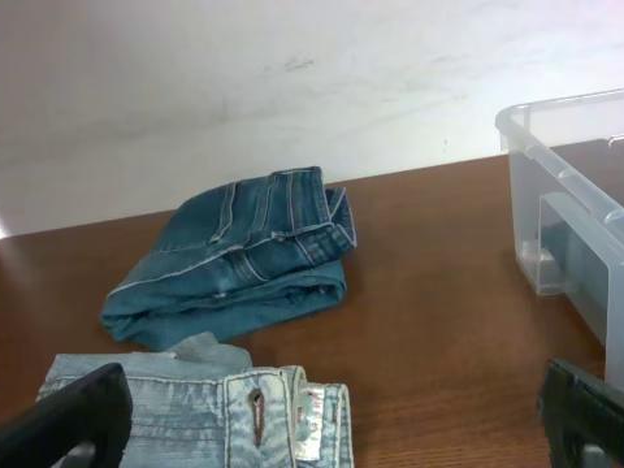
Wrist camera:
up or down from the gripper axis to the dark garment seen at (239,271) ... down
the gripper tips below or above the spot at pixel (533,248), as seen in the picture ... below
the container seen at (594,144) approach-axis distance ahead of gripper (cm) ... 29.0
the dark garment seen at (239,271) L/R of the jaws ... left
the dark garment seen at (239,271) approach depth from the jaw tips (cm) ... 25.0
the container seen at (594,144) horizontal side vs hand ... right
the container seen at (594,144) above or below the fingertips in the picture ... above
